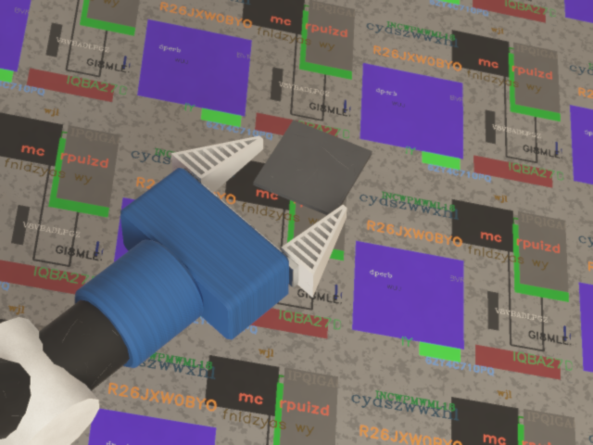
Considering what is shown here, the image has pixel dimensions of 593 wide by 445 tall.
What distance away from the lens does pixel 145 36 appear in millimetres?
1512

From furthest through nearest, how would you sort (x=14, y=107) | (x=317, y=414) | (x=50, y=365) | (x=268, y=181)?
(x=14, y=107), (x=317, y=414), (x=268, y=181), (x=50, y=365)

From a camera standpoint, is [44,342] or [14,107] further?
[14,107]

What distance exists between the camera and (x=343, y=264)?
4.669ft

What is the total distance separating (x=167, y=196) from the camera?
1.217 metres

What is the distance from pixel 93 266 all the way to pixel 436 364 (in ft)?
0.933

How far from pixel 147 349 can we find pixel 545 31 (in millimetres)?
631

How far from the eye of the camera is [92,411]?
1153 millimetres

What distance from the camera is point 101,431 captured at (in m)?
1.284

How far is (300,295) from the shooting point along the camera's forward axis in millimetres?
1396

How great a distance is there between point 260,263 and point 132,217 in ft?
0.320

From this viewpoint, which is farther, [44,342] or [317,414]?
[317,414]

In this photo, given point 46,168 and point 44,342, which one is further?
point 46,168

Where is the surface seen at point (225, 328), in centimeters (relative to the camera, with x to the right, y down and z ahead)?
(-4.9, 7.3, 119.2)

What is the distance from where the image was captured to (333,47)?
1.557 metres

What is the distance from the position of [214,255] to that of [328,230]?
0.292 ft

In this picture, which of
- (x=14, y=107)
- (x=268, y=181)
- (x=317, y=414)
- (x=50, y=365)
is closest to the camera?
(x=50, y=365)

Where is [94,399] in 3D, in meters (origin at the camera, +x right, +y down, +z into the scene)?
(-0.133, 0.116, 1.137)

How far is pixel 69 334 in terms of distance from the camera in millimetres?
1147

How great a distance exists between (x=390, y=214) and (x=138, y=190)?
0.214 m

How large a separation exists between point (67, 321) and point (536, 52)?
0.634 metres

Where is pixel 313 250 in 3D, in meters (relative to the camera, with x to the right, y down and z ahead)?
(0.012, 0.020, 1.206)

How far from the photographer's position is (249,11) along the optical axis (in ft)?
5.111
